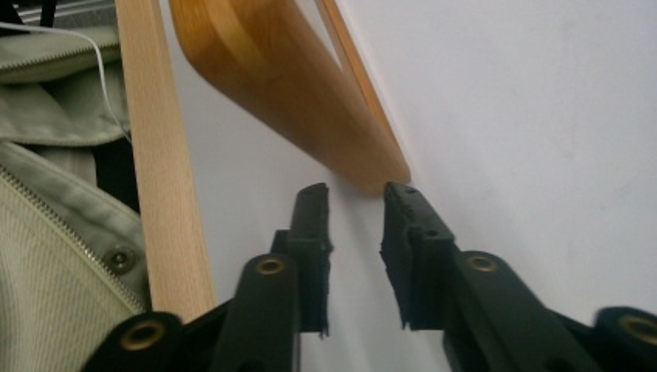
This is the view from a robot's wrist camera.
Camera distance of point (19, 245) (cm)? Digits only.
16.5
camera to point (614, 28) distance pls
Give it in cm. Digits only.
20.5
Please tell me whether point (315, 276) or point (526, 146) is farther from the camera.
point (526, 146)
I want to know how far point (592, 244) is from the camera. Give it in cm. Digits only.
15.6
